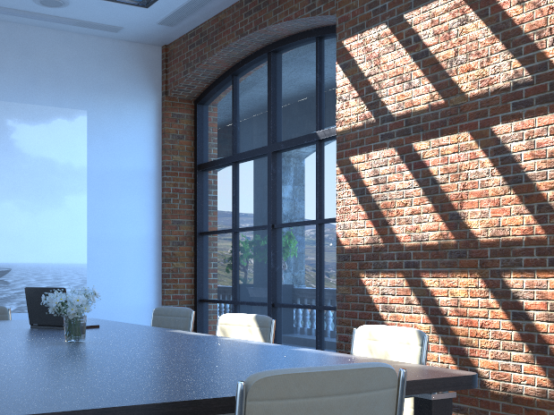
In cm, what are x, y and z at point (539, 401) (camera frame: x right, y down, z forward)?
(160, 118, 474)

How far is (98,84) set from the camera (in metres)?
9.55

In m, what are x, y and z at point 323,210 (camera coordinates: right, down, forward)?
(0.45, 0.03, 7.67)

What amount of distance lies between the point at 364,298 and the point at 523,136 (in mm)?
1917

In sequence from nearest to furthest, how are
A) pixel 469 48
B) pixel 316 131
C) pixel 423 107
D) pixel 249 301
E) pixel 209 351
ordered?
1. pixel 209 351
2. pixel 469 48
3. pixel 423 107
4. pixel 316 131
5. pixel 249 301

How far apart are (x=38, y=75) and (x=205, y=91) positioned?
6.40 feet

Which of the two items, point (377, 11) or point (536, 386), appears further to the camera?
point (377, 11)

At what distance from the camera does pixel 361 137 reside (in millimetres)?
6418

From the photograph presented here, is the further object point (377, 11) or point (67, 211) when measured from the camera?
point (67, 211)

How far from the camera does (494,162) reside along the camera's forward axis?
518 cm

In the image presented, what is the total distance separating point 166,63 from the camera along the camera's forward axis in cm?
991

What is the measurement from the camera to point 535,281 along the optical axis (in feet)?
15.8

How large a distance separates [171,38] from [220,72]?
797 millimetres

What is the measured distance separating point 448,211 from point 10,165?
541 centimetres

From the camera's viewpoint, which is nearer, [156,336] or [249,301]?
[156,336]

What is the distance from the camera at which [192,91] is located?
9825 mm

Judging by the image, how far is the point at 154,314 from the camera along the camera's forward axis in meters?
6.35

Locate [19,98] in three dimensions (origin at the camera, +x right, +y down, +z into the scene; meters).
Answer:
(-2.90, -1.21, 9.05)

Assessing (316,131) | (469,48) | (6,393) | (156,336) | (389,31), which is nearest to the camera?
(6,393)

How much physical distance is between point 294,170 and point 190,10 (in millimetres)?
2082

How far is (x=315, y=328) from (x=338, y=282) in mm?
1252

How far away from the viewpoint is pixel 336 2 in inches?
268

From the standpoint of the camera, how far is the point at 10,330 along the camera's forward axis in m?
5.13
